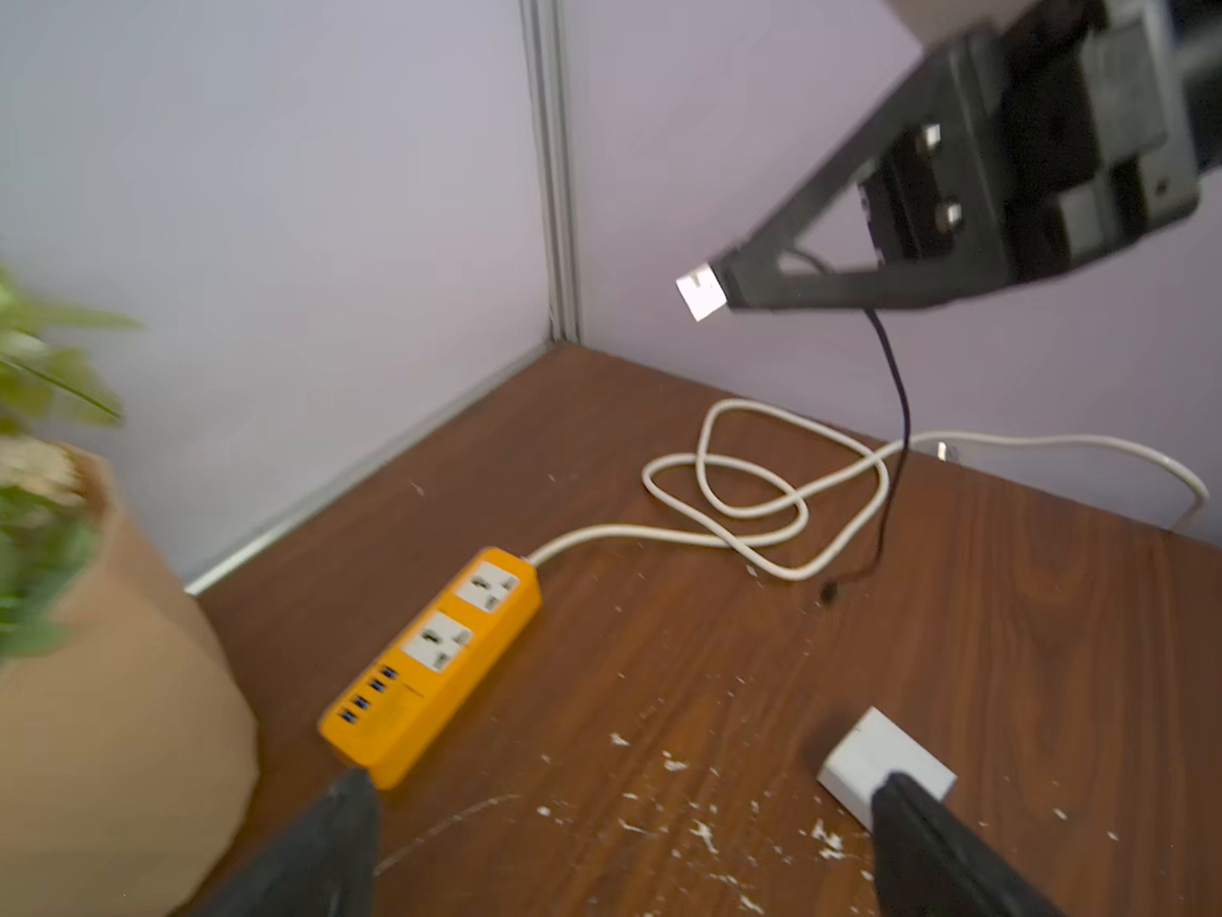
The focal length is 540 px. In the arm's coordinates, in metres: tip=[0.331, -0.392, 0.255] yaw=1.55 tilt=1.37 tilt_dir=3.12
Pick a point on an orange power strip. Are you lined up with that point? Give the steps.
Orange power strip: pixel (393, 710)
Spot straight below the gripper: below the picture
Offset right in the picture ≈ -0.139 m
Offset up in the picture ≈ 0.131 m
Picture right, in the arm's axes = (cos(yaw), sin(yaw)) = (cos(1.55), sin(1.55)) = (0.021, 1.000)
Picture up, in the arm's axes = (-sin(yaw), cos(yaw)) = (-1.000, 0.021)
Move = offset right × picture right + offset up × picture up = -0.139 × (0.021, 1.000) + 0.131 × (-1.000, 0.021) = (-0.134, -0.136) m
Target = tip + move = (0.331, -0.392) + (-0.134, -0.136) = (0.197, -0.528) m
Distance to move = √((-0.134)² + (-0.136)²) = 0.191 m
Lined up (within 0.02 m)? 0.191 ≥ 0.02, so no
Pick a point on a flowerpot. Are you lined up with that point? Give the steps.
Flowerpot: pixel (60, 801)
Spot straight below the gripper: below the picture
Offset right in the picture ≈ -0.206 m
Offset up in the picture ≈ 0.044 m
Picture right, in the arm's axes = (cos(yaw), sin(yaw)) = (cos(1.55), sin(1.55)) = (0.021, 1.000)
Picture up, in the arm's axes = (-sin(yaw), cos(yaw)) = (-1.000, 0.021)
Move = offset right × picture right + offset up × picture up = -0.206 × (0.021, 1.000) + 0.044 × (-1.000, 0.021) = (-0.048, -0.205) m
Target = tip + move = (0.331, -0.392) + (-0.048, -0.205) = (0.283, -0.597) m
Distance to move = √((-0.048)² + (-0.205)²) = 0.211 m
Lined up (within 0.02 m)? 0.211 ≥ 0.02, so no
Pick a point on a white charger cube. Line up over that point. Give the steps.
White charger cube: pixel (877, 750)
Spot straight below the gripper: below the picture
Offset right in the picture ≈ 0.141 m
Offset up in the picture ≈ 0.107 m
Picture right, in the arm's axes = (cos(yaw), sin(yaw)) = (cos(1.55), sin(1.55)) = (0.021, 1.000)
Picture up, in the arm's axes = (-sin(yaw), cos(yaw)) = (-1.000, 0.021)
Move = offset right × picture right + offset up × picture up = 0.141 × (0.021, 1.000) + 0.107 × (-1.000, 0.021) = (-0.104, 0.143) m
Target = tip + move = (0.331, -0.392) + (-0.104, 0.143) = (0.227, -0.249) m
Distance to move = √((-0.104)² + 0.143²) = 0.177 m
Lined up before moving (within 0.02 m)? 0.177 ≥ 0.02, so no
